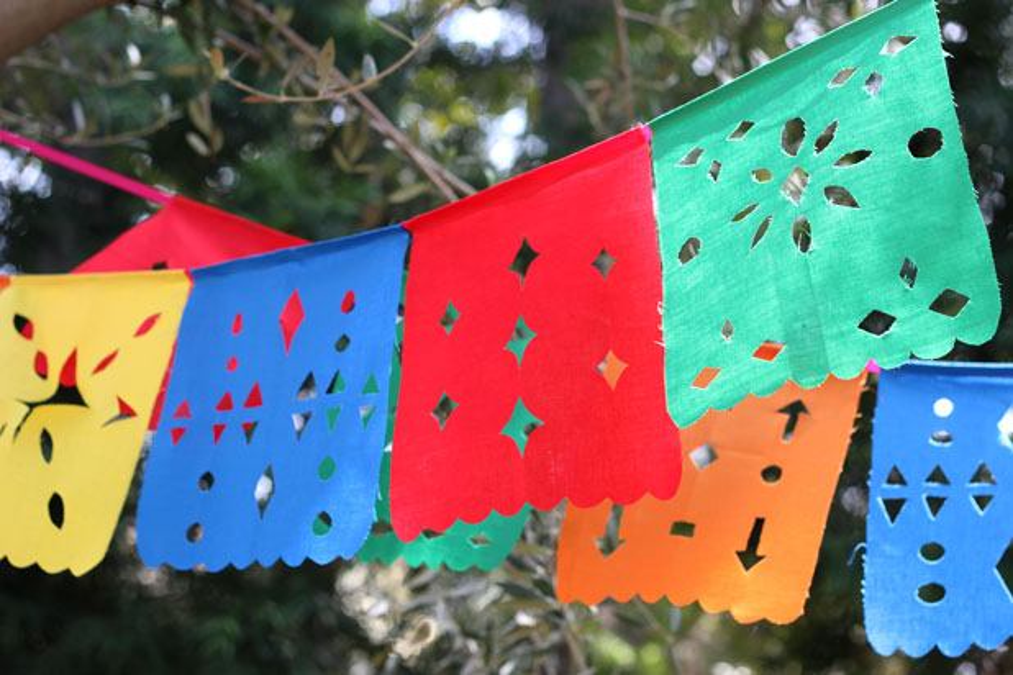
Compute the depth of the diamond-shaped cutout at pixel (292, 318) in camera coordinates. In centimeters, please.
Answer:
116.7 cm
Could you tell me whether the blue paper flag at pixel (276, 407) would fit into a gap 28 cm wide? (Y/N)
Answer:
Y
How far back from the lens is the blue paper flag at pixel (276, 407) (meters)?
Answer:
1.124 m
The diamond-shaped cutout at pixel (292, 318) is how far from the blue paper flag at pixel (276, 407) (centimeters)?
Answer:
7.6 cm
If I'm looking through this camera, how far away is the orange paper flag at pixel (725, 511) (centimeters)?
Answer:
118.4 cm
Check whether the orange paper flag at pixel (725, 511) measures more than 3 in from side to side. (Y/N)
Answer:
Y
